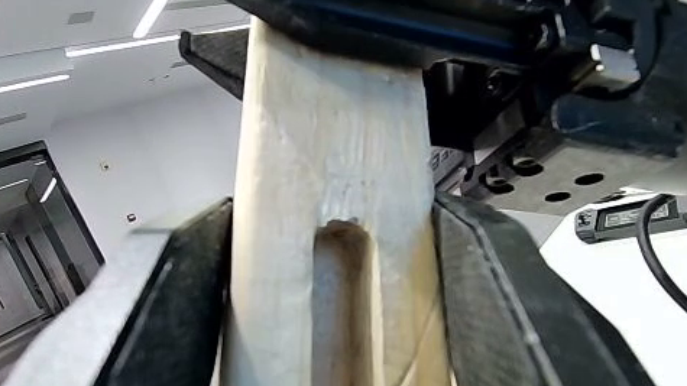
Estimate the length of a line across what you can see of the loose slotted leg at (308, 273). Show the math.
Real size ≈ 3.7 cm
Endpoints: (232, 273), (436, 273)
Size in the image = 436 − 232 = 204 px
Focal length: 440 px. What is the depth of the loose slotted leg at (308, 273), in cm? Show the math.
Distance from the camera = focal length × real size / size in the image = 440 × 3.7 / 204 = 8.0 cm
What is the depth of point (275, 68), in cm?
8.8
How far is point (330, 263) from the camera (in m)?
0.083
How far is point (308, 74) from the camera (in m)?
0.090
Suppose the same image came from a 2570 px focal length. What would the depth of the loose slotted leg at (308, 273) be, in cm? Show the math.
Distance from the camera = focal length × real size / size in the image = 2570 × 3.7 / 204 = 46.6 cm
